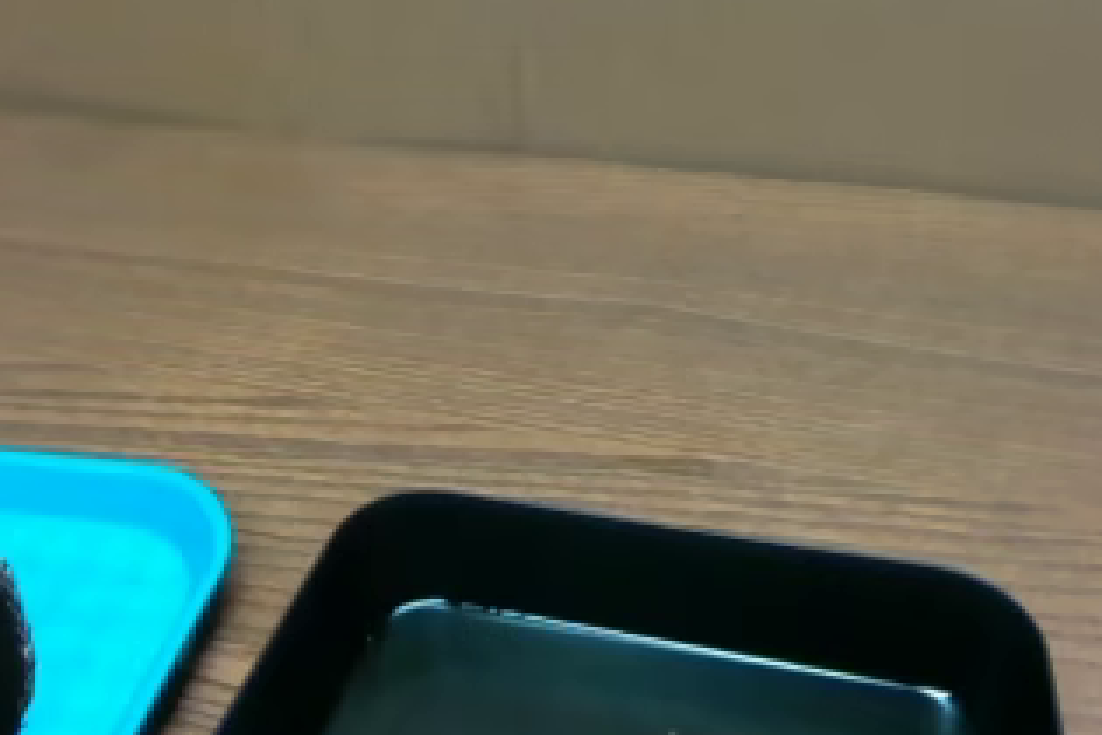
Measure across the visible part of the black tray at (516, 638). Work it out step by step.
True size ≈ 19.3 cm
Opposite edges: (260, 665), (1047, 665)
Size in pixels = 1047 - 260 = 787 px
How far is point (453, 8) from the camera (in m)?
0.641
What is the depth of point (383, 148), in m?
0.682
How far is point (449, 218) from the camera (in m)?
0.592
